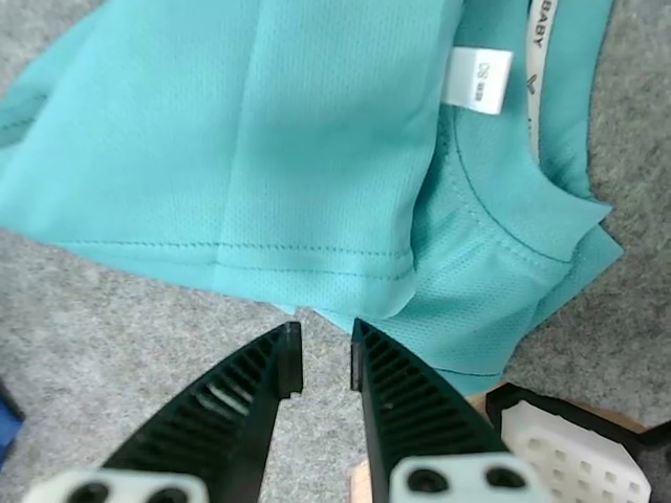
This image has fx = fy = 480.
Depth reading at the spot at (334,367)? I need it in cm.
18.1 centimeters.
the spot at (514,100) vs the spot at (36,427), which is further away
The spot at (36,427).
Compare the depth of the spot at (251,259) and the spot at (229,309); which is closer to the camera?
The spot at (251,259).
